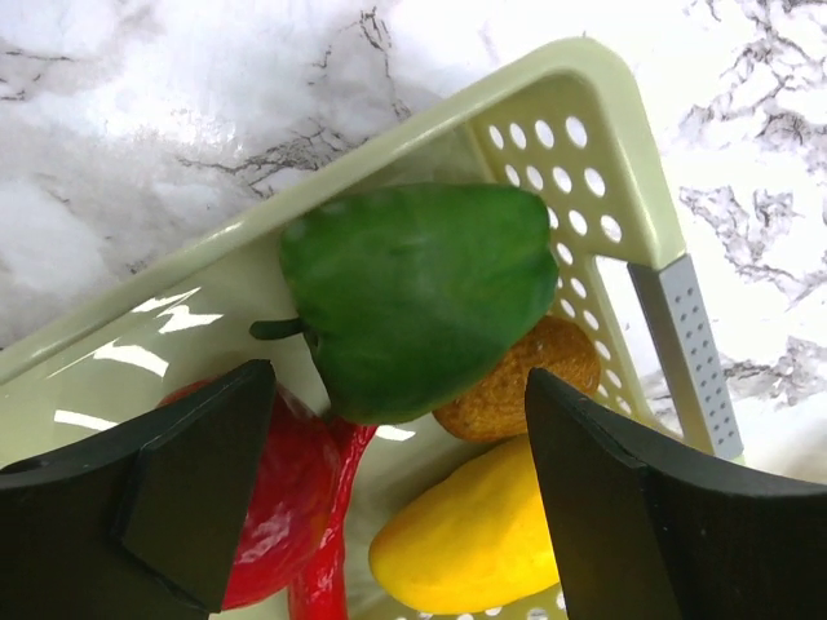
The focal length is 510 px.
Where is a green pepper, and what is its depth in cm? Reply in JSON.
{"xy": [418, 283], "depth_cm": 12.9}
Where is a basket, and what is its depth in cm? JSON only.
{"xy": [556, 125], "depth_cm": 13.6}
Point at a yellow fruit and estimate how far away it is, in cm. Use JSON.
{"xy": [469, 548], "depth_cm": 20.0}
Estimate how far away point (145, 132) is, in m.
0.168
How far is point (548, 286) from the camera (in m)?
0.159
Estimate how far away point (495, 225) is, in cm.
14.0
